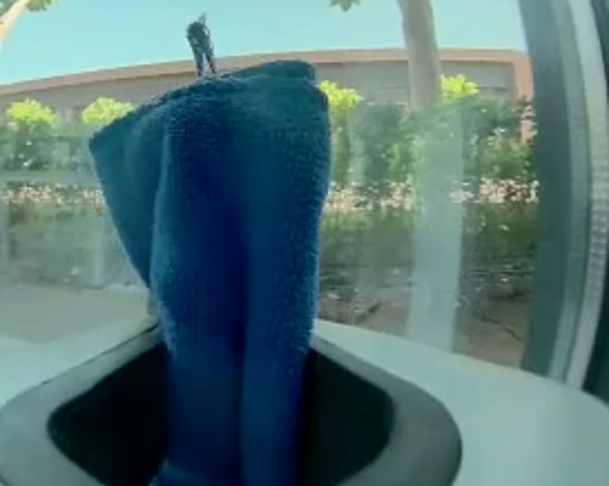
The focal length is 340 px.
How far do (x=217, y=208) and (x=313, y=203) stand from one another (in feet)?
0.074

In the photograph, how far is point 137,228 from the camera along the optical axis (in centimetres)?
9.1

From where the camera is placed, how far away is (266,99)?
0.075 meters

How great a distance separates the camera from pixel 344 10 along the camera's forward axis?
0.157 metres

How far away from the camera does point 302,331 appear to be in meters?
0.081

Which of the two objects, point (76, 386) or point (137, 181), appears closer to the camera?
point (76, 386)

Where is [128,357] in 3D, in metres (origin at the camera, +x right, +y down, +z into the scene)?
(-0.039, 0.029, 0.073)

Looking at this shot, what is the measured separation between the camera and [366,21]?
159 mm

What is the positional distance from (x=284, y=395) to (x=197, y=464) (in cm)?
3.4

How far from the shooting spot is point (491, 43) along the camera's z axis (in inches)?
6.04

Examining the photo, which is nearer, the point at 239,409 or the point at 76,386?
the point at 76,386

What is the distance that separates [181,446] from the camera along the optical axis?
8.6 centimetres

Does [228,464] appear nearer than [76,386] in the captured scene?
No

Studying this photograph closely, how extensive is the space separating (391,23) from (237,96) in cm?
13.6

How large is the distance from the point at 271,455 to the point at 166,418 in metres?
0.029

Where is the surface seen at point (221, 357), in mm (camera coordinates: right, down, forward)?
(-19, 28, 81)

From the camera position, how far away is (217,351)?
8.1 cm
